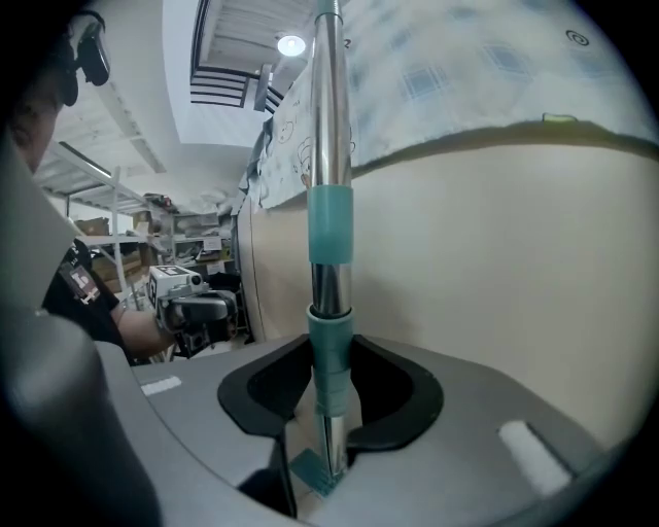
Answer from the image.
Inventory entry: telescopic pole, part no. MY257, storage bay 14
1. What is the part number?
MY257
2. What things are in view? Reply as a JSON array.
["pole", "patterned cloth", "gripper", "person", "ceiling light", "shelves"]
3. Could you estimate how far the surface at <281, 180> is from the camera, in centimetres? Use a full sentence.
The distance from the camera to the surface at <281, 180> is 34.2 cm.
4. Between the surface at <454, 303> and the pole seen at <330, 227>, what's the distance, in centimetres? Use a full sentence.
Taking depth into account, the surface at <454, 303> and the pole seen at <330, 227> are 13.3 cm apart.
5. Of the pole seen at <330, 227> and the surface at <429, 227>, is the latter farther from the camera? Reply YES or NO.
YES.
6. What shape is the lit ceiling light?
Round
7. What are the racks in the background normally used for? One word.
Storage
